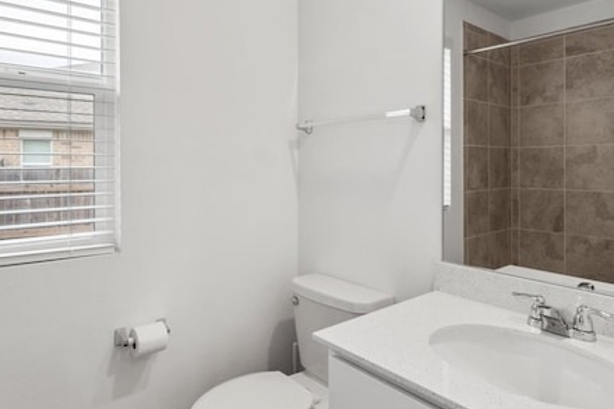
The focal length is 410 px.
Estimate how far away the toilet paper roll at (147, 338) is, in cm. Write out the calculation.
Endpoints: (131, 343), (170, 332)
Physical span ≈ 14.0 cm
Apparent span = √((170 - 131)² + (343 - 332)²) = 41 px
Distance = focal length × physical span / apparent span = 410 × 14.0 / 41 = 140.0 cm
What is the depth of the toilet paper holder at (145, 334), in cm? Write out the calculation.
Endpoints: (114, 344), (170, 331)
Physical span ≈ 20.4 cm
Apparent span = √((170 - 114)² + (344 - 331)²) = 57 px
Distance = focal length × physical span / apparent span = 410 × 20.4 / 57 = 146.7 cm
